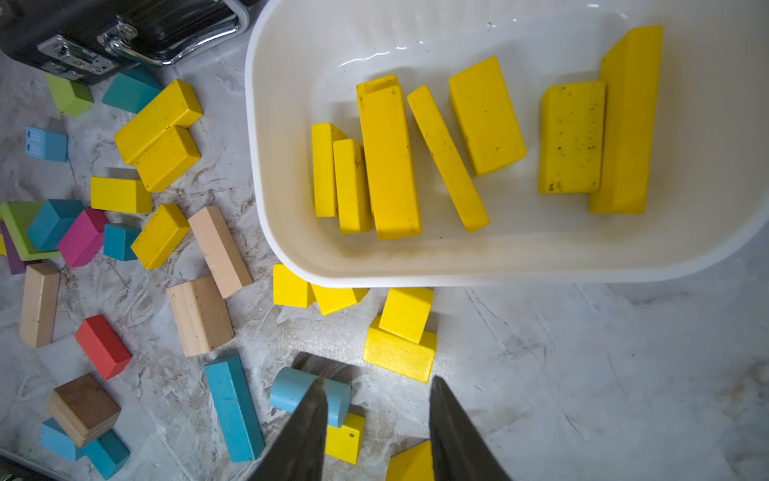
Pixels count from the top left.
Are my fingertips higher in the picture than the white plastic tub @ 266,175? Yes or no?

No.

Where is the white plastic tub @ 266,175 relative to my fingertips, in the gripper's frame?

It's 7.0cm left, 4.7cm up and 10.0cm forward in the gripper's frame.

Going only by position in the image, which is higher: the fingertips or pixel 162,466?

The fingertips are higher in the image.

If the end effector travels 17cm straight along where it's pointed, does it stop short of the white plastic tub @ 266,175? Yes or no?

no

